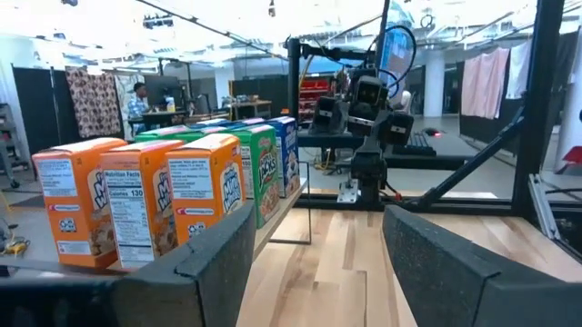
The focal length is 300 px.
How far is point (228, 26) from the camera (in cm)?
490.1
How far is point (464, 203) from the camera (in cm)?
76.4
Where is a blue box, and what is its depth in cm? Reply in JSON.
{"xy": [284, 123], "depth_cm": 46.0}
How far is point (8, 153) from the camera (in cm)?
435.4
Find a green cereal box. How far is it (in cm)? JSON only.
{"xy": [255, 135], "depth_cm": 35.8}
